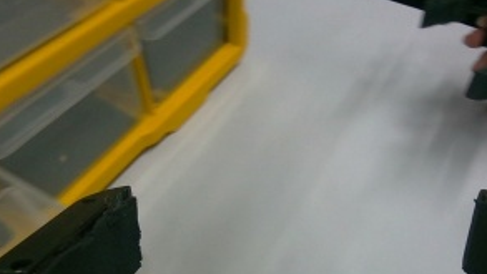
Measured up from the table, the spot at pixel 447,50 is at 0.0 cm.
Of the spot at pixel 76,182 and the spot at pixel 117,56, the spot at pixel 117,56 is higher.
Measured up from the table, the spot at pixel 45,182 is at 4.5 cm.
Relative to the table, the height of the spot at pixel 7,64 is 12.0 cm.
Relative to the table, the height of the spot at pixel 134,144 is 2.1 cm.
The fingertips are 14.6 cm off the table.
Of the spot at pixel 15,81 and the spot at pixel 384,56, the spot at pixel 384,56 is lower.
